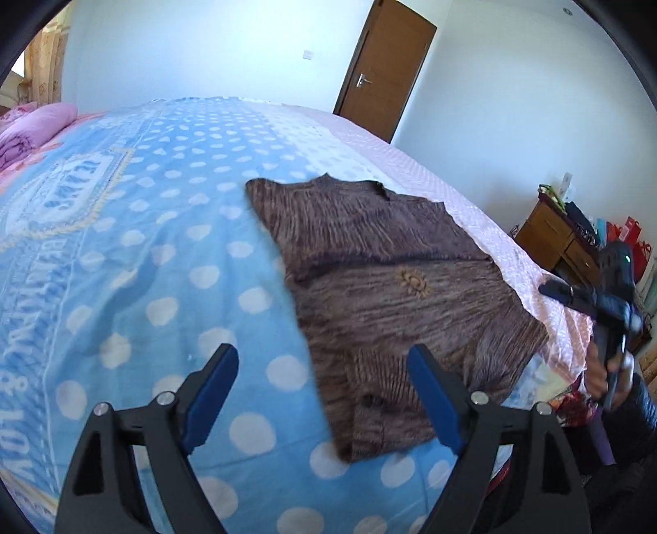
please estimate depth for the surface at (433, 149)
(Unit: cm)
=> Around 223.4 cm.
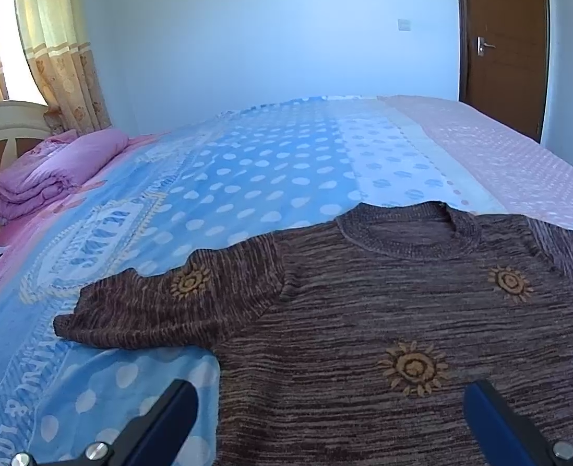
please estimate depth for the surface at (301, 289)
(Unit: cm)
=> Around 32.4 cm.
